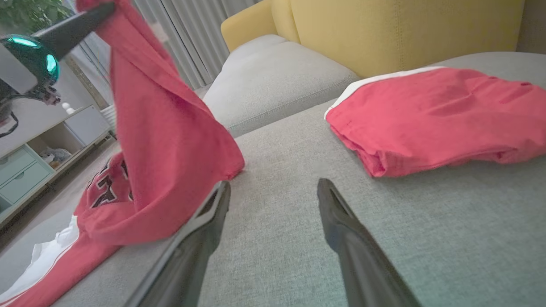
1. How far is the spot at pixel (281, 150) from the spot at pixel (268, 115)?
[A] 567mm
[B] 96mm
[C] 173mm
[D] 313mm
D
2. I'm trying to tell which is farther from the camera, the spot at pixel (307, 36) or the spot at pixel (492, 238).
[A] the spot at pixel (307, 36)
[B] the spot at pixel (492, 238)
A
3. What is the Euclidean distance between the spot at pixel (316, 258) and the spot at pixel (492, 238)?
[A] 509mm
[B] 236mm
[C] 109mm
C
